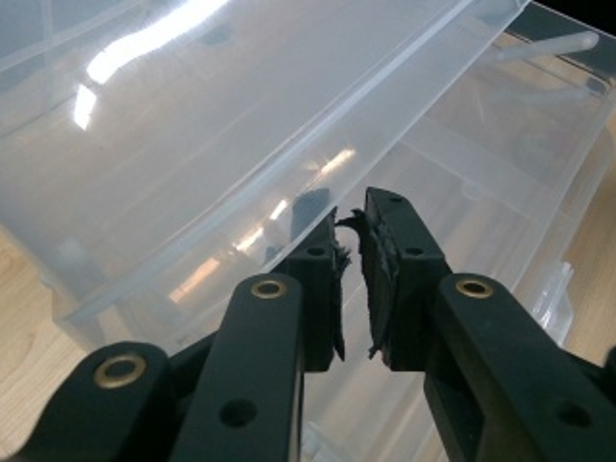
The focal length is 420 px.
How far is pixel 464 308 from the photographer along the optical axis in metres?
0.071

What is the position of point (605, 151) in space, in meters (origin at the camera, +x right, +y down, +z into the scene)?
(0.308, -0.083, 0.424)

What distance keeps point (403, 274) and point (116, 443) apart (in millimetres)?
56

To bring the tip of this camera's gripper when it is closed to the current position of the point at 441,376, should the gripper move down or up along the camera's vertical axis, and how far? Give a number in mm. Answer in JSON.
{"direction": "down", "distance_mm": 31}

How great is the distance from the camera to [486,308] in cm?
7.1

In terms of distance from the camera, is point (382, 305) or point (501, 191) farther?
point (501, 191)

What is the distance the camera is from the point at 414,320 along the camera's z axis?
0.277 ft

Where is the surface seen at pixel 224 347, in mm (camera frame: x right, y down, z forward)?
(-13, 18, 65)

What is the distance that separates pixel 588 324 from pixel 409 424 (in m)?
0.169

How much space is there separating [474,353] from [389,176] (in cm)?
33.4

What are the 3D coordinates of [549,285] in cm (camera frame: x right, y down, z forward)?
(13.7, 3.1, 23.2)

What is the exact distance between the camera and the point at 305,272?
0.280 ft

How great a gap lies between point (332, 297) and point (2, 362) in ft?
1.033

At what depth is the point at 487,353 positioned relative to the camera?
0.062 m

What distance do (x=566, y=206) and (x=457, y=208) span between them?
11.1 cm

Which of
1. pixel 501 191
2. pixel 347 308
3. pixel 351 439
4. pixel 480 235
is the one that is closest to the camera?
pixel 351 439

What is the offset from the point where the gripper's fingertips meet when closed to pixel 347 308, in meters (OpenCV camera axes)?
(0.024, 0.065, 0.217)

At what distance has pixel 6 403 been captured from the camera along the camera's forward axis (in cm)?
28.4

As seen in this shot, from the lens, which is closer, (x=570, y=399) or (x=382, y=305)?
(x=570, y=399)

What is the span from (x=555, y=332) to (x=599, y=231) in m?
0.168

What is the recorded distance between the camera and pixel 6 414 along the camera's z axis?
28.0cm

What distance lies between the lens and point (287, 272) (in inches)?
3.34

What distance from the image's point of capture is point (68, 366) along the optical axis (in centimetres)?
29.7

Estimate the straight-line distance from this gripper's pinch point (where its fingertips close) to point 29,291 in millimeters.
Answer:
314

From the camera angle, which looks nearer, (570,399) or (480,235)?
(570,399)

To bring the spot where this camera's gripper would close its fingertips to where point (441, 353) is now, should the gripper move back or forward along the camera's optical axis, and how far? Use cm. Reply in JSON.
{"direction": "back", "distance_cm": 3.2}

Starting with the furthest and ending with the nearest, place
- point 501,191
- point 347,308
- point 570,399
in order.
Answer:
point 501,191 → point 347,308 → point 570,399
